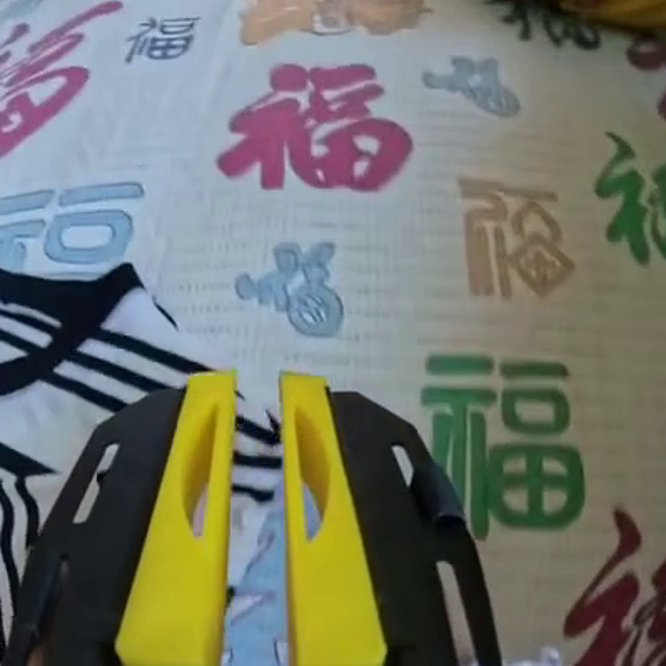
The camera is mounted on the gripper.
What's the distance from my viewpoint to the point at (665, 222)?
27.6 cm
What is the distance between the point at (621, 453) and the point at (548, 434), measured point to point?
4.7 cm
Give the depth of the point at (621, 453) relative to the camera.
22.6 cm
